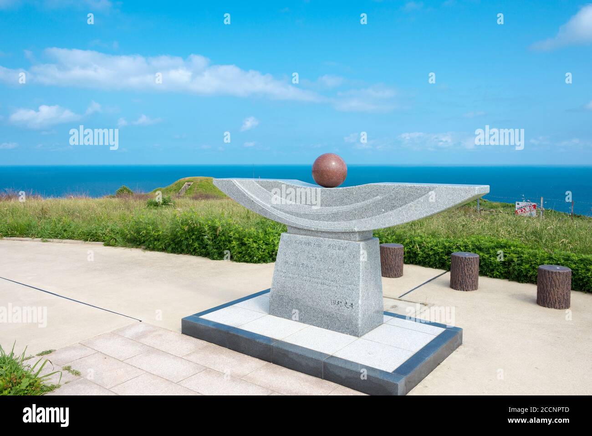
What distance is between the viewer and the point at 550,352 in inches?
193

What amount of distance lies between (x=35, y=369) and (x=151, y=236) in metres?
6.51

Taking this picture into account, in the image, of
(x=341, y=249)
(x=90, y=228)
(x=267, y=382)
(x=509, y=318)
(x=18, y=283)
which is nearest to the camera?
(x=267, y=382)

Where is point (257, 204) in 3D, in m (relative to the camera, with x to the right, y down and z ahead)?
(-0.50, -0.17, 5.61)

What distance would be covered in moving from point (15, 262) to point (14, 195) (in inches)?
369

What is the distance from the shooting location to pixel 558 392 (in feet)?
13.3

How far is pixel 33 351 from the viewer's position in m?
4.82

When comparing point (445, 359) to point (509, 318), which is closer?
point (445, 359)

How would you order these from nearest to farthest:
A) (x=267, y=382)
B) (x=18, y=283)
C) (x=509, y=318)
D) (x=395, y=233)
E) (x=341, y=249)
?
(x=267, y=382) < (x=341, y=249) < (x=509, y=318) < (x=18, y=283) < (x=395, y=233)

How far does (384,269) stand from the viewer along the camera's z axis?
8.23 metres

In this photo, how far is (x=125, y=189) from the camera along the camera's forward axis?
2372 cm

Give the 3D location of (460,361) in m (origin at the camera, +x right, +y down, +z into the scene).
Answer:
(1.75, 1.53, 4.68)

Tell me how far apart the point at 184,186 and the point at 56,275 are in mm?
22050

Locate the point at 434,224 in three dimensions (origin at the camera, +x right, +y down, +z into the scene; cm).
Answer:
(342, 16, 1087)

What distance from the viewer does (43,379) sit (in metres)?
4.09

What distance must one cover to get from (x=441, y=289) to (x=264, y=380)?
14.0ft

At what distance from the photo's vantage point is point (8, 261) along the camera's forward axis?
30.9 feet

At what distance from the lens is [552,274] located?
637 centimetres

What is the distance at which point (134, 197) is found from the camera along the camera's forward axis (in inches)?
742

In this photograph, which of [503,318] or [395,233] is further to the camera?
[395,233]

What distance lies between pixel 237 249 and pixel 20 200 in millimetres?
10220

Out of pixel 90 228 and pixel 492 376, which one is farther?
pixel 90 228

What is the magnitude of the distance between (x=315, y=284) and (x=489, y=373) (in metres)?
2.04
